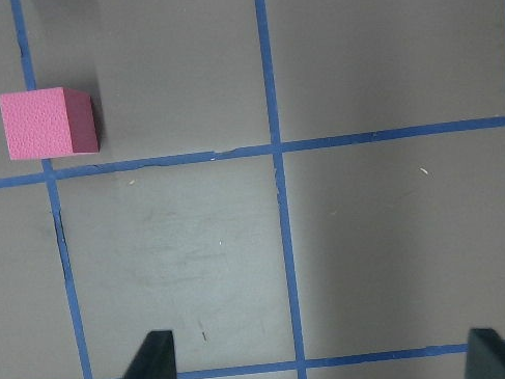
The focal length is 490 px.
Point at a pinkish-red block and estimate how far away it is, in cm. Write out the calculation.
Location: (48, 124)
Endpoints: (45, 88), (53, 158)
Size in pixels = sqrt((53 - 45)**2 + (158 - 88)**2) = 70 px
Actual size ~ 6.3 cm
Depth = focal length * actual size / size in pixels = 490 * 6.3 / 70 = 44.1 cm
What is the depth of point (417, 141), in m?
0.49
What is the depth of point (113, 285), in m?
0.53
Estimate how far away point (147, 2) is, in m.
0.48
